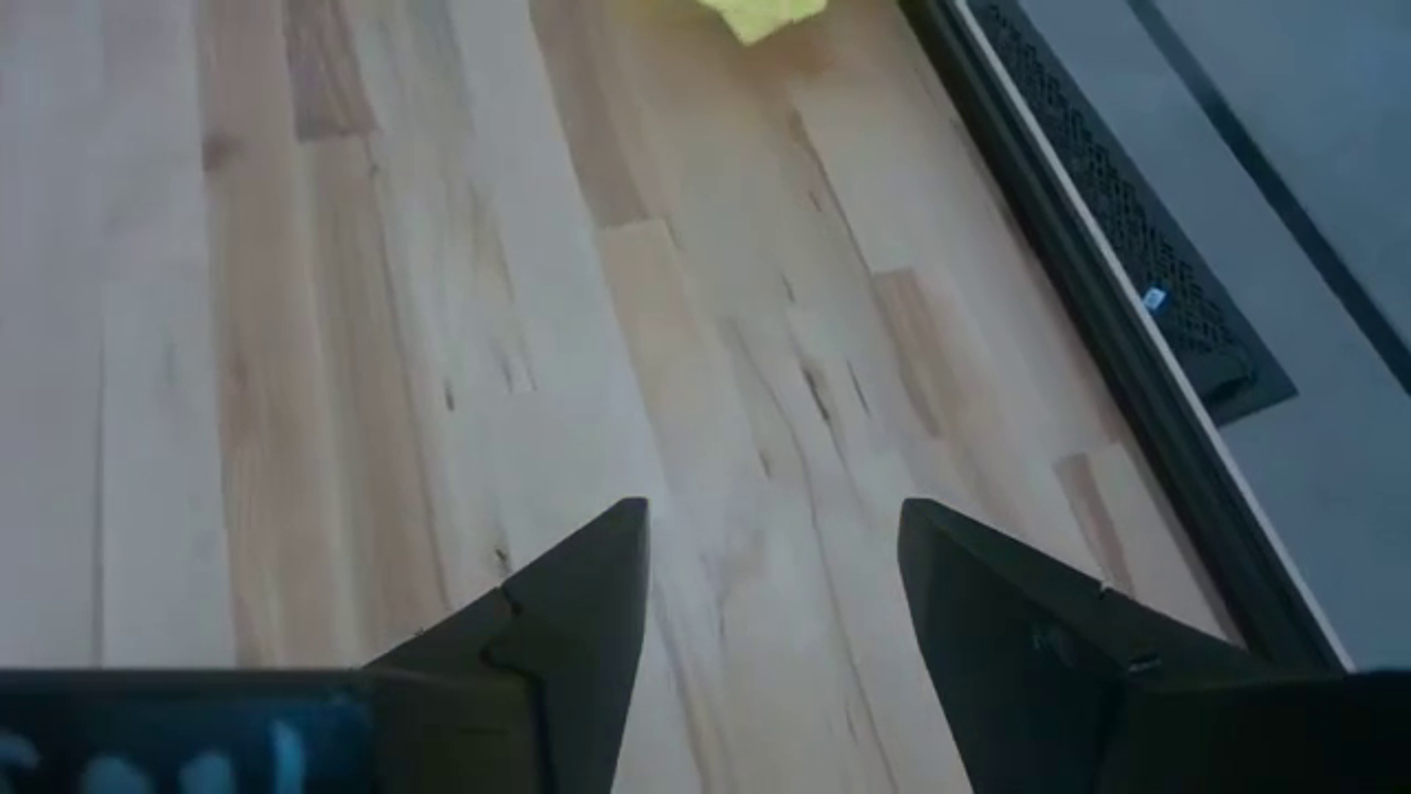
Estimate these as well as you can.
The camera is 0.303 m above the work surface.
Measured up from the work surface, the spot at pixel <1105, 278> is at 0.017 m.
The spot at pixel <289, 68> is 0.000 m above the work surface.
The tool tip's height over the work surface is 0.197 m.
